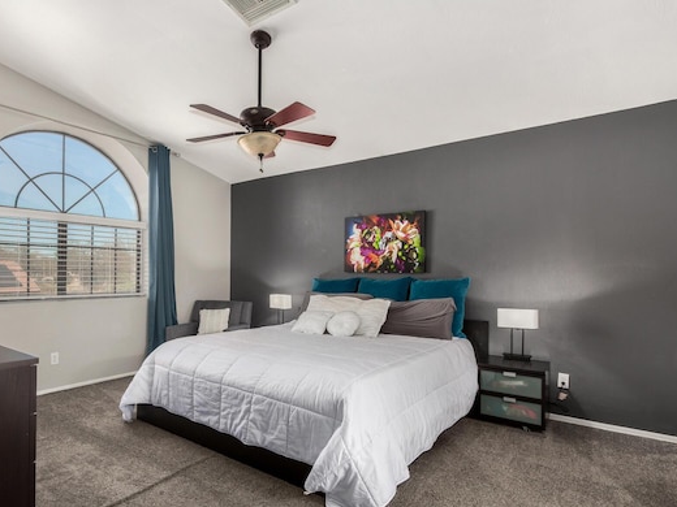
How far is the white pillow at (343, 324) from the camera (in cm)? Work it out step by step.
Endpoints: (326, 324), (360, 324)
Physical span: about 28.9 cm
Span in the image = 360 - 326 = 34 px
Focal length: about 410 px
Depth = focal length * physical span / span in the image = 410 * 28.9 / 34 = 348.5 cm
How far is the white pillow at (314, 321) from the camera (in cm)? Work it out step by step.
Endpoints: (291, 330), (332, 313)
Physical span: about 39.6 cm
Span in the image = sqrt((332 - 291)^2 + (330 - 313)^2) = 44 px
Depth = focal length * physical span / span in the image = 410 * 39.6 / 44 = 369.0 cm
